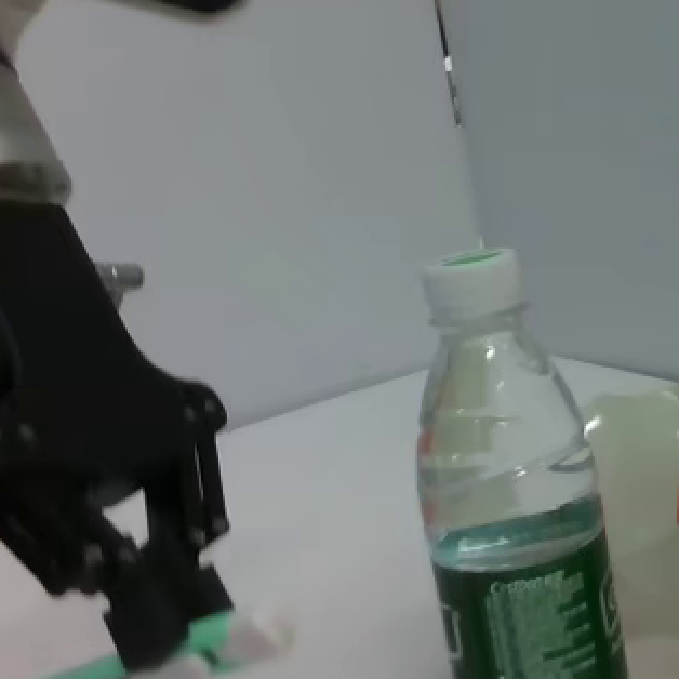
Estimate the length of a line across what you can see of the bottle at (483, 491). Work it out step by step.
Actual size ≈ 5.8 cm
Opposite edges: (421, 502), (596, 474)
Size in pixels = √((596 - 421)² + (502 - 474)²) = 177 px
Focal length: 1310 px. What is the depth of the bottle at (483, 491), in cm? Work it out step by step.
Depth = focal length · actual size / size in pixels = 1310 · 5.8 / 177 = 42.9 cm
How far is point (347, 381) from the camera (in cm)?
100.5
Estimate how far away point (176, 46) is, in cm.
93.3
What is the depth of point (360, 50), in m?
1.000
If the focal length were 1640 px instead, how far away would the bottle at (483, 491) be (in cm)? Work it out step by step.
Depth = focal length · actual size / size in pixels = 1640 · 5.8 / 177 = 53.7 cm
